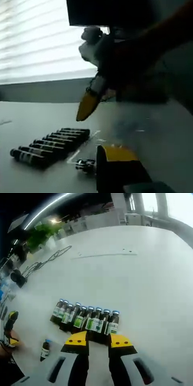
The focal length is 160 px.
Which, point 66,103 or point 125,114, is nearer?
point 125,114

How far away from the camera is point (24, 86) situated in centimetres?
148.2

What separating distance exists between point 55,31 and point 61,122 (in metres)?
1.083

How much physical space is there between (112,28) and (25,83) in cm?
100.4

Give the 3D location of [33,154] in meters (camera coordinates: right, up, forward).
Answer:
(-0.090, -0.089, 0.219)

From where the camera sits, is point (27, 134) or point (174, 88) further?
point (174, 88)

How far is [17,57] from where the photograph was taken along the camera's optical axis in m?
1.468

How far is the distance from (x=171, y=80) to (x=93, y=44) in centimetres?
80.9

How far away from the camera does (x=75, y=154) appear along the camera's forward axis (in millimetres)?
263

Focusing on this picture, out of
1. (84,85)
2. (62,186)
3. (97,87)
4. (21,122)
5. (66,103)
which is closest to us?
(62,186)

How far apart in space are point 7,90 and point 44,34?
29.95 inches

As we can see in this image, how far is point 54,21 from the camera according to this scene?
1296 millimetres

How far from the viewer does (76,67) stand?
1.297m

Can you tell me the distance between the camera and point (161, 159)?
219mm

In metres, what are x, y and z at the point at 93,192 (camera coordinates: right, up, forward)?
(0.004, -0.106, 0.159)

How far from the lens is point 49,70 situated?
1.378m

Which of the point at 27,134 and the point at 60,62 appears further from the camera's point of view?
the point at 60,62

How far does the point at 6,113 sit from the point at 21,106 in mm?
207

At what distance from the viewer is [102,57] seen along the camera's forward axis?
315 mm

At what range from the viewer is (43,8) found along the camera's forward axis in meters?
1.310

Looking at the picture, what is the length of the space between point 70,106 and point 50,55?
73.0 cm

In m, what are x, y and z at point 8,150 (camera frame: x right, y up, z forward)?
(-0.161, -0.109, 0.265)

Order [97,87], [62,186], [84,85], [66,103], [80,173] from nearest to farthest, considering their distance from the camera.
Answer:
[62,186]
[80,173]
[97,87]
[66,103]
[84,85]
